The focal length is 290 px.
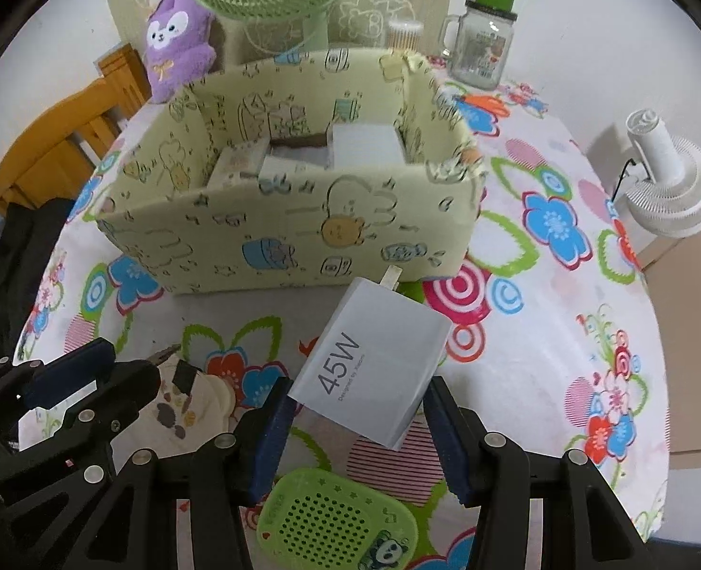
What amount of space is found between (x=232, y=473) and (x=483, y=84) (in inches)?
18.91

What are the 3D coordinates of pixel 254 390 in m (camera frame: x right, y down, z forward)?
(-0.060, 0.064, 0.166)

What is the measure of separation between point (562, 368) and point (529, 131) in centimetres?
29.3

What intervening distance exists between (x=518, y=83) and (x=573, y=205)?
1.017 feet

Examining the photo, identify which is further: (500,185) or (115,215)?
(500,185)

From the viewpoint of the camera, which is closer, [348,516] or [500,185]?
[348,516]

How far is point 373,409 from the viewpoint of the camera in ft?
0.300

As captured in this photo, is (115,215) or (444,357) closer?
(115,215)

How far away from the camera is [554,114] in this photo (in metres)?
0.317

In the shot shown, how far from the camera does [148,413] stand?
5.88 inches

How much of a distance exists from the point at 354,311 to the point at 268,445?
0.055 meters

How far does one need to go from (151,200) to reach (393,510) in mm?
201

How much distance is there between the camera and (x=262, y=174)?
0.185 m

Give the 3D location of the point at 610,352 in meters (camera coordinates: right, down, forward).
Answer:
(0.210, 0.049, 0.162)

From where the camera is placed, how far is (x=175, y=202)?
4.23 inches

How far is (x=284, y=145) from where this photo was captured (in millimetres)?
247

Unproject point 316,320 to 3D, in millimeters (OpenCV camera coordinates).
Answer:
(-21, 22, 184)

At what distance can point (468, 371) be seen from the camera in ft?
0.544

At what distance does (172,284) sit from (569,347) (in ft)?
0.942

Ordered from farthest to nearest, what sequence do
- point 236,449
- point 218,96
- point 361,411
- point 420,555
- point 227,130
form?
point 227,130 → point 218,96 → point 420,555 → point 361,411 → point 236,449

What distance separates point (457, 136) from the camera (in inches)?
4.86

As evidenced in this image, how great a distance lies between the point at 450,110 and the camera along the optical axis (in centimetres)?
12.9

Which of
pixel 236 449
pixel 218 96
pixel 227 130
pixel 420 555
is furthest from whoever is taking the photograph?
pixel 227 130
